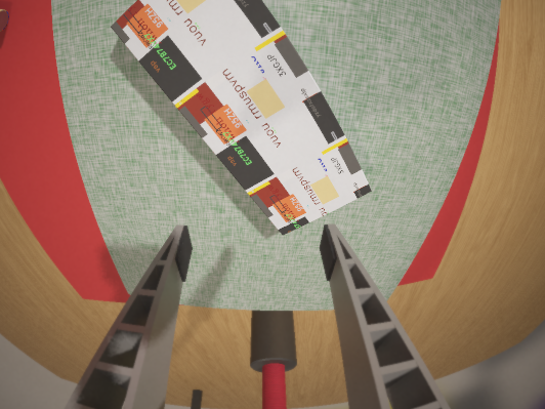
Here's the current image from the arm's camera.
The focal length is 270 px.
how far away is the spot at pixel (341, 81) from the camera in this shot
It's 0.185 metres away.
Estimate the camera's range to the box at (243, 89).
It's 0.165 metres away.
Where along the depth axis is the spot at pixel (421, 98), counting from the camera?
Approximately 0.193 metres.
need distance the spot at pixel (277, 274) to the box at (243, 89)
It comes to 0.216 metres.
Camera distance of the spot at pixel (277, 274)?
It's about 0.313 metres away.
